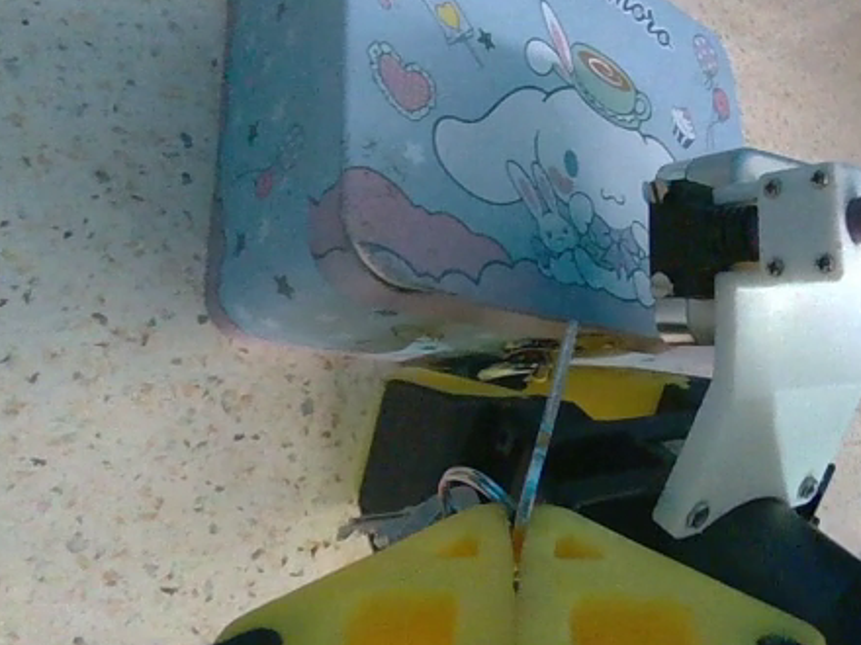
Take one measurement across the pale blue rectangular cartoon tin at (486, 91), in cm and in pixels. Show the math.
Actual span ≈ 18.1 cm
Endpoints: (225, 70), (738, 113)
Apparent span = √((738 - 225)² + (113 - 70)²) = 515 px
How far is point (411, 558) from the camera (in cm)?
7.7
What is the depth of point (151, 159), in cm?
20.9
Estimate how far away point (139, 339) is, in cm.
19.4
